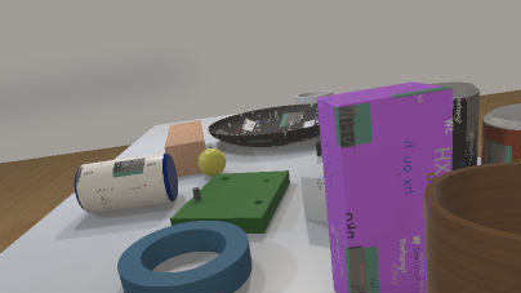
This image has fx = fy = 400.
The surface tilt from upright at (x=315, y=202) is 0 degrees.
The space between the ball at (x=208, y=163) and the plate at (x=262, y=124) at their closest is 8.0 cm.
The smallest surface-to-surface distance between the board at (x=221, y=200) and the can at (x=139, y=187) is 3.4 cm.
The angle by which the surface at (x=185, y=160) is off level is 90 degrees.
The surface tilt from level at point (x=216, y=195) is 0 degrees.
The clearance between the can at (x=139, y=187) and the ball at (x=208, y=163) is 5.2 cm.
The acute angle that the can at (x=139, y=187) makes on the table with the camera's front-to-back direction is 90 degrees.
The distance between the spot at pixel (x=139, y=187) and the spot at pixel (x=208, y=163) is 12.7 cm.
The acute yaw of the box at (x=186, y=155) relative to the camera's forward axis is 8 degrees.
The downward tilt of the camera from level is 14 degrees.
